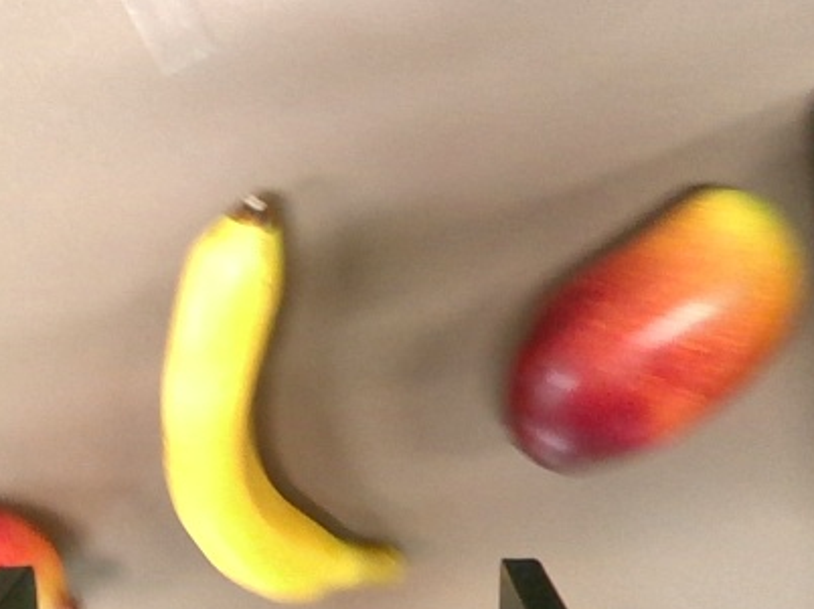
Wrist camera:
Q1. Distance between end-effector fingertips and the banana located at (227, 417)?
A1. 0.141 m

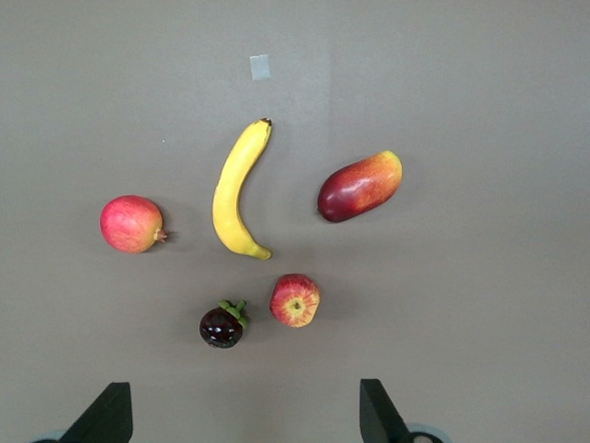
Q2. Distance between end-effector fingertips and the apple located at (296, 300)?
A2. 0.349 m

